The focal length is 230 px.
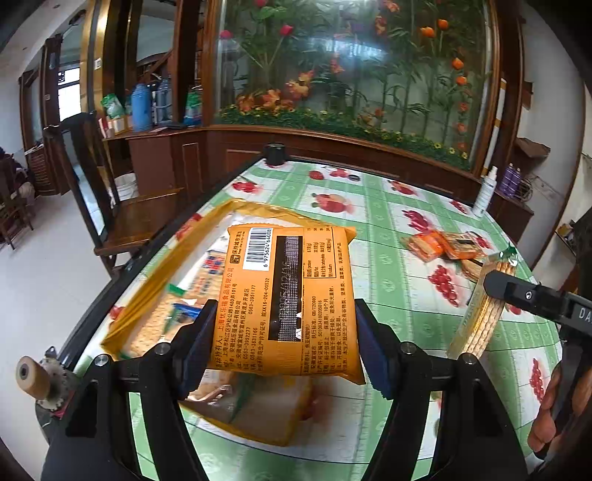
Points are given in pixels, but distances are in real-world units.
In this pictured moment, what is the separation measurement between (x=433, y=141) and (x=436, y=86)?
37.0 centimetres

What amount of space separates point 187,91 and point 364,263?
61.75 inches

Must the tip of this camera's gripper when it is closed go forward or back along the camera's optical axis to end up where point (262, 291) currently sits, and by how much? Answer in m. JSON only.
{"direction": "back", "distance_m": 0.021}

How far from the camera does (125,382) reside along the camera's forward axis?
5.6 cm

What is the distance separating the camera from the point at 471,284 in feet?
0.981

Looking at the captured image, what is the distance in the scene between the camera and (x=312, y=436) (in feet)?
0.467

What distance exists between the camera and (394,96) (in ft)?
3.352

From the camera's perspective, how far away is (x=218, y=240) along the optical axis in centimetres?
33.8

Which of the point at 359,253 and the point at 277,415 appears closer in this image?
the point at 277,415

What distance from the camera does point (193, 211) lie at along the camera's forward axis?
0.383m

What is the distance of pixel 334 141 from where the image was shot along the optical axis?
1190 millimetres

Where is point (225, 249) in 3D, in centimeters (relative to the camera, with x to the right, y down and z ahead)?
(-8.6, 0.9, 32.4)

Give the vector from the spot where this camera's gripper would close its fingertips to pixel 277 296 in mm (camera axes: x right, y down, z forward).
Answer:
(-3, -9, -22)

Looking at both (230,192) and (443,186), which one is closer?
(230,192)

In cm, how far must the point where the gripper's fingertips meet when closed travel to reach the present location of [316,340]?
3.8

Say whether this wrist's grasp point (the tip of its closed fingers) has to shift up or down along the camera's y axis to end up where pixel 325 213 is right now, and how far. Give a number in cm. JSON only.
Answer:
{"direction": "up", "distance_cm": 9.2}

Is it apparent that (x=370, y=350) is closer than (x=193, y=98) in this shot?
Yes

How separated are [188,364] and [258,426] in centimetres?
13.0

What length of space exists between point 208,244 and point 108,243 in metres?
0.695

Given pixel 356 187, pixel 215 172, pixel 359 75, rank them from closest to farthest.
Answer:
pixel 356 187
pixel 359 75
pixel 215 172

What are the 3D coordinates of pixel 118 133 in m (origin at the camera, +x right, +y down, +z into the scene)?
(-1.299, -0.855, 1.274)

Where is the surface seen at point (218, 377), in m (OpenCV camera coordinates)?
(-0.052, 0.105, 0.152)

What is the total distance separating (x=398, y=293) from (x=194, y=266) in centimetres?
28.2

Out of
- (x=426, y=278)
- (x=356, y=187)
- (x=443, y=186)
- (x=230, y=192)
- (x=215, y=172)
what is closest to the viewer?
(x=426, y=278)

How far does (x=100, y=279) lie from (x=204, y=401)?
4.909 ft

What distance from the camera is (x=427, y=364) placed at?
2.39 inches

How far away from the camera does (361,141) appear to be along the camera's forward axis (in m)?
1.166
